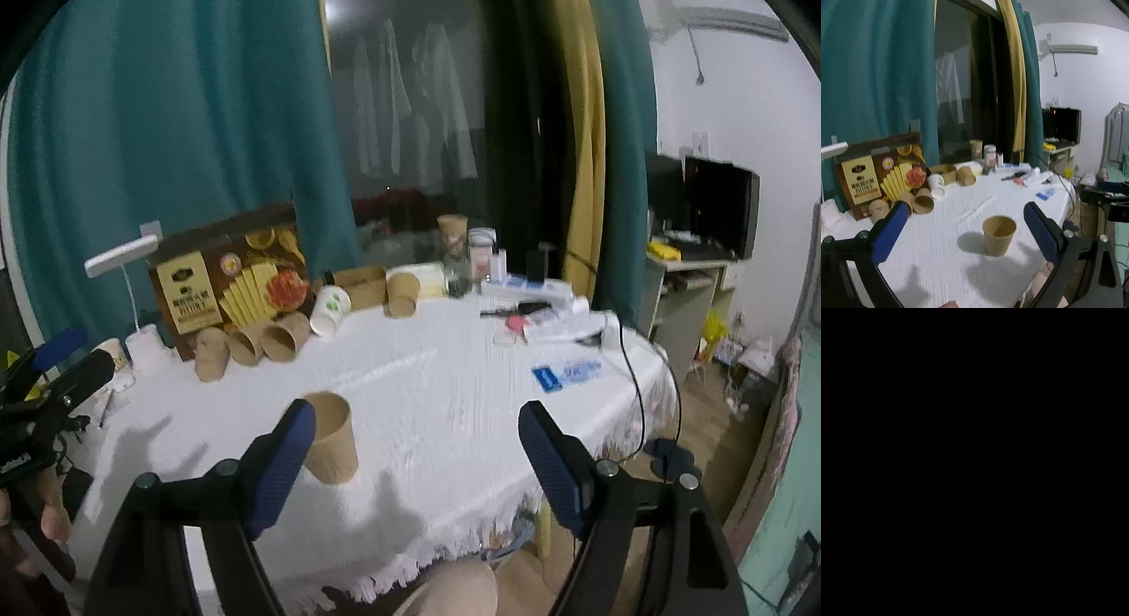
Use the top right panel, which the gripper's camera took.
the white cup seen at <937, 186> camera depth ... 53.6 centimeters
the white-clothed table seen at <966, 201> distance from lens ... 52.1 centimeters
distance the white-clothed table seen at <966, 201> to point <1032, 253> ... 30.6 centimeters
